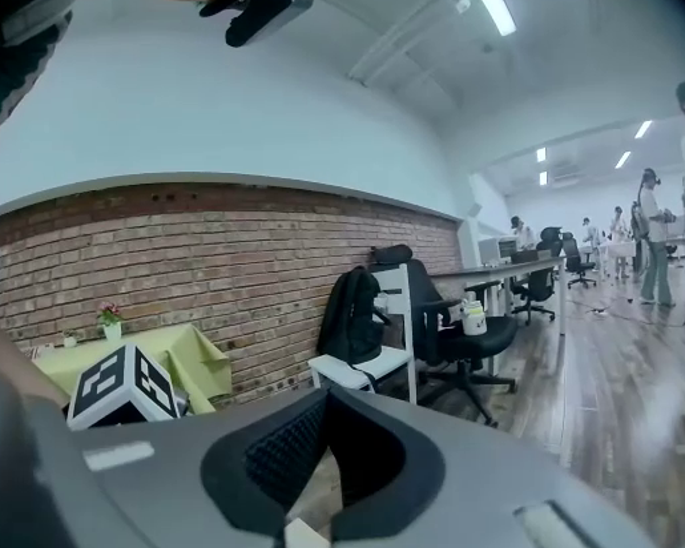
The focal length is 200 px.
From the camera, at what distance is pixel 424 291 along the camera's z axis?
1.313 m

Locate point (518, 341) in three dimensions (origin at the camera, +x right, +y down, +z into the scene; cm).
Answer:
(168.7, 60.1, 151.5)

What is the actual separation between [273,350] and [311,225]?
0.771m

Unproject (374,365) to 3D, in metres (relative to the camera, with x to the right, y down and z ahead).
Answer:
(0.146, 0.406, 0.839)

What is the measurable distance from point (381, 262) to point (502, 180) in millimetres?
5220

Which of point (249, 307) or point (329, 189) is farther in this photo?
point (329, 189)

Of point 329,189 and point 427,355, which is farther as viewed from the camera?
point 329,189

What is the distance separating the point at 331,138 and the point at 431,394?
5.684 feet

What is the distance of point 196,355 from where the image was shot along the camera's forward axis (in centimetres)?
71.6

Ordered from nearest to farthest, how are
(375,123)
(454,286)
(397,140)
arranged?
(375,123), (397,140), (454,286)

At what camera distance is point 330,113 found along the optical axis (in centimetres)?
130.6

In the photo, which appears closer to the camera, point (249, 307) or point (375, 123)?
point (249, 307)

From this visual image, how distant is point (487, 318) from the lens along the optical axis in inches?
40.95

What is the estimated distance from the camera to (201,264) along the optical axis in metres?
0.827

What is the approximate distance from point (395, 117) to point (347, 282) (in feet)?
6.588

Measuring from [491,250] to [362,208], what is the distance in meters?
1.352

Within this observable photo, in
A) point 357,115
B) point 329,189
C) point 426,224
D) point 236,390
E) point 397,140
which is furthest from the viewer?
point 426,224

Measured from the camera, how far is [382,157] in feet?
5.209

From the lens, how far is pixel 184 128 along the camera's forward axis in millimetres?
707

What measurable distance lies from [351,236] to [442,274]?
829 millimetres

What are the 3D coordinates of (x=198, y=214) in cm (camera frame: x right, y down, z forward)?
(-69.9, -30.5, 84.4)

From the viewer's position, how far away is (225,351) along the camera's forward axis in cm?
82.7

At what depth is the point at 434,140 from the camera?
7.948 feet
